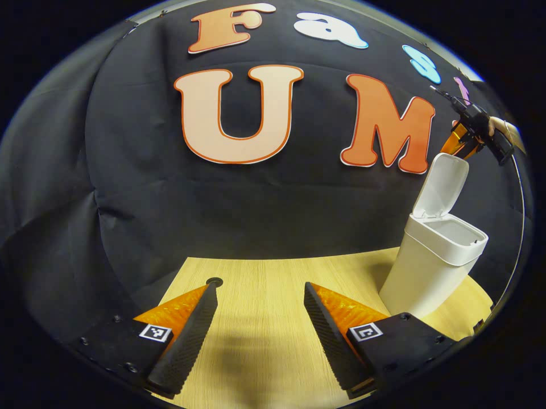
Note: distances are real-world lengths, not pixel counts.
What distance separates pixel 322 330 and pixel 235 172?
1.485 feet

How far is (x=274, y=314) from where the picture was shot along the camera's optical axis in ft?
1.379

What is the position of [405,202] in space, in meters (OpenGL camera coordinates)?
(0.517, 0.013, -0.571)

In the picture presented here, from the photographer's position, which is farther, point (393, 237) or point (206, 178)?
point (393, 237)

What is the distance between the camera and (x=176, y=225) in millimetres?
523

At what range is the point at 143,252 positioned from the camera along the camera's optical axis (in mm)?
469

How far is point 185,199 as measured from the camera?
0.493 metres

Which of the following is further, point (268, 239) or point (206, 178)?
point (268, 239)

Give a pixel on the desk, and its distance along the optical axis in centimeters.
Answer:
(265, 318), 40.6 centimeters

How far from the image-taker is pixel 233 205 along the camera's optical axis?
1.709 feet

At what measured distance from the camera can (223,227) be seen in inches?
21.81

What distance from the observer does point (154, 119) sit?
370 millimetres

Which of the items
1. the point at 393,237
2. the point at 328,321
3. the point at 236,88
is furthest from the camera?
the point at 393,237

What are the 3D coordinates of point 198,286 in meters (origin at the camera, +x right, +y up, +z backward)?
(-0.240, -0.306, -0.510)

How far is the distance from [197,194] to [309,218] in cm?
35.3

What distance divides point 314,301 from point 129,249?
577 millimetres

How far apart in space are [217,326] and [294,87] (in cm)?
73.4

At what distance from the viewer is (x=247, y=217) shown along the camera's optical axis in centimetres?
54.4
